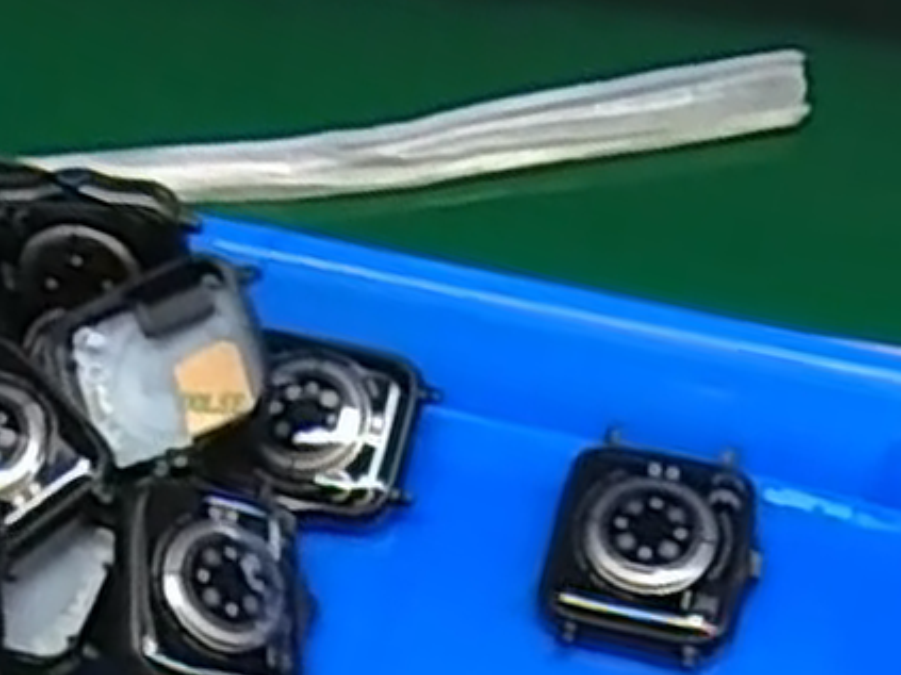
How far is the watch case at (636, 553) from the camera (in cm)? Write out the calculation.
Edges: (550, 533), (757, 577)
Physical span ≈ 4.1 cm
Span in pixels = √((757 − 550)² + (577 − 533)²) = 212 px
Focal length ≈ 1680 px
Depth = focal length × physical span ÷ span in pixels = 1680 × 4.1 ÷ 212 = 32.5 cm
